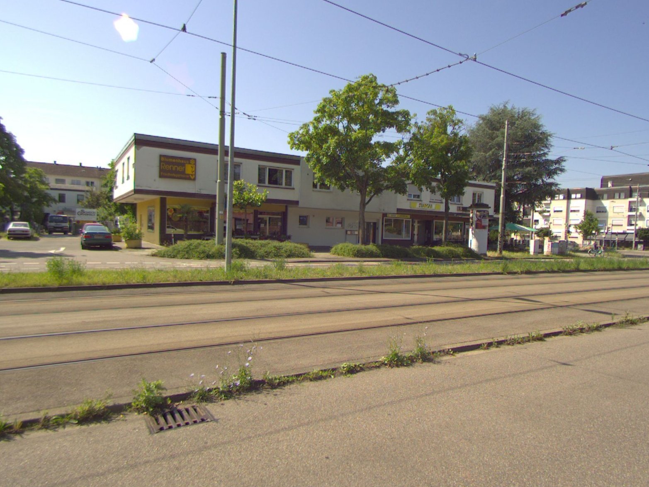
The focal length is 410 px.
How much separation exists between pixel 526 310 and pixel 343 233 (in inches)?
1110

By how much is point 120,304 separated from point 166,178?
68.0ft

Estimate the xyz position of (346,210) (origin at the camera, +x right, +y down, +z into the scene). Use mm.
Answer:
(1967, -2875, 36874)

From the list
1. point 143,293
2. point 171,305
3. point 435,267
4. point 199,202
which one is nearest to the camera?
point 171,305

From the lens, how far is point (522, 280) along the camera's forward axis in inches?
582

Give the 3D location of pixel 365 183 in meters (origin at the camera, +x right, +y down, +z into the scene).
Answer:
(2.64, -3.76, 26.70)

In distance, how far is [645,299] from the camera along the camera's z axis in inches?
443

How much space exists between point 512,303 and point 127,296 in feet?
28.5

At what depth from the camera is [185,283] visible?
407 inches

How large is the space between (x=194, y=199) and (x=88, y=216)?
22.0 m

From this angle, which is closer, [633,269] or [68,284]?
[68,284]

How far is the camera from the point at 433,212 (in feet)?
141

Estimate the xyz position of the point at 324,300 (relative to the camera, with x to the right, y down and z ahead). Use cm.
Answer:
(0, 120, 905)

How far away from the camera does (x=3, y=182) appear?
4209 centimetres

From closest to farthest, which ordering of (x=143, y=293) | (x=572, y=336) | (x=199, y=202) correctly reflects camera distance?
(x=572, y=336) < (x=143, y=293) < (x=199, y=202)

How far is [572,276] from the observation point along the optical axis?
1666 cm

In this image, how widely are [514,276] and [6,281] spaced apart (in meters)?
16.2

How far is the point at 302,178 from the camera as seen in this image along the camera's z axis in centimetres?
3202

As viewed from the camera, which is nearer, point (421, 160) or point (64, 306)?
point (64, 306)

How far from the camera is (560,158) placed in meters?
54.1

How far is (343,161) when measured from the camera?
2601 cm

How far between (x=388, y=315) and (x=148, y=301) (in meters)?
4.76

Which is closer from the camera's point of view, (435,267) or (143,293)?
(143,293)
